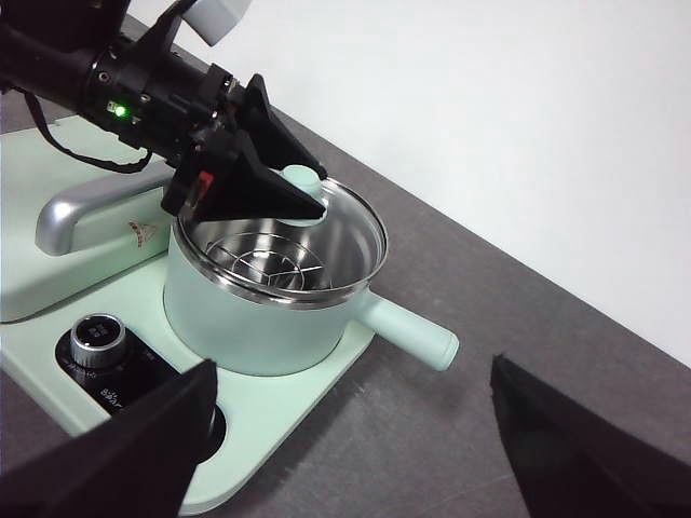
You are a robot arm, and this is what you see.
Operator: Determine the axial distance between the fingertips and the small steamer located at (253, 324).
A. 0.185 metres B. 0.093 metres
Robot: A
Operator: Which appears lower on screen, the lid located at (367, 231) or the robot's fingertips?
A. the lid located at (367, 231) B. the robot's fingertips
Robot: B
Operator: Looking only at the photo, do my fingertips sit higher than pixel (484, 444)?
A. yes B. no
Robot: A
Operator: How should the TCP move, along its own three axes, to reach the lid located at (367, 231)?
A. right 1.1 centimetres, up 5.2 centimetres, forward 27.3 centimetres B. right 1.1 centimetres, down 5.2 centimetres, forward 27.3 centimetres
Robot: B
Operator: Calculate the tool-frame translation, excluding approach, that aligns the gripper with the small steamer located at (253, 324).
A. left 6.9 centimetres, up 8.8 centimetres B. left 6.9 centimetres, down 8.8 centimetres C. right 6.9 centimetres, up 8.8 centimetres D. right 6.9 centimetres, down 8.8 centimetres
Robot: B
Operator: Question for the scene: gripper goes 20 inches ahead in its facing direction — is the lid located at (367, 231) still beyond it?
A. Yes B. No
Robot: B
